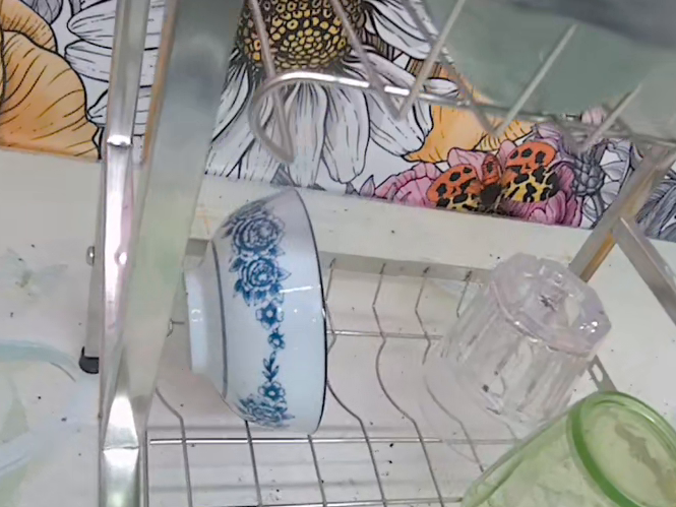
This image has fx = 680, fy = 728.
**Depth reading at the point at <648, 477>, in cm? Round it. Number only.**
29

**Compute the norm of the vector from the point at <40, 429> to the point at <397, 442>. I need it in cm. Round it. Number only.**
22

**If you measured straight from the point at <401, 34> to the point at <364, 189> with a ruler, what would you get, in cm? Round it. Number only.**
15

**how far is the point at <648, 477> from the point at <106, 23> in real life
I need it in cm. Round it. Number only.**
45

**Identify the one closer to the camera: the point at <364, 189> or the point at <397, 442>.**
point at <397, 442>

